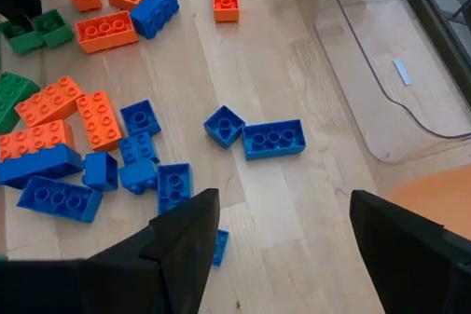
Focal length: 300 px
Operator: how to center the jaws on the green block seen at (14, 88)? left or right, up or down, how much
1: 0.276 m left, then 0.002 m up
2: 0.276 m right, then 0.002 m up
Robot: 1: 0.276 m left, then 0.002 m up
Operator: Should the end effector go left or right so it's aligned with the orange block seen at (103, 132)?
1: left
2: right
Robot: 1: left
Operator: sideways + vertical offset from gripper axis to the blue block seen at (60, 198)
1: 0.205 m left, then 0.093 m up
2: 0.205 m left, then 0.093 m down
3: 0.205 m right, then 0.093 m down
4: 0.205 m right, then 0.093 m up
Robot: 2: 0.205 m left, then 0.093 m down
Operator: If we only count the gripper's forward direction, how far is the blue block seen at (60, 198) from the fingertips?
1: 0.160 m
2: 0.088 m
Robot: 1: 0.160 m
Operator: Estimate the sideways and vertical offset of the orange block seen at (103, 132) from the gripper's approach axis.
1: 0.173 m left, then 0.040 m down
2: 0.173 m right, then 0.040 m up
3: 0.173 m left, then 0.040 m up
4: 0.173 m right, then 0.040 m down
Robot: 1: 0.173 m left, then 0.040 m down
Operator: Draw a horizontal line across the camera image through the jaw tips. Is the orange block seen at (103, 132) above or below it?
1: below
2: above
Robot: 2: above
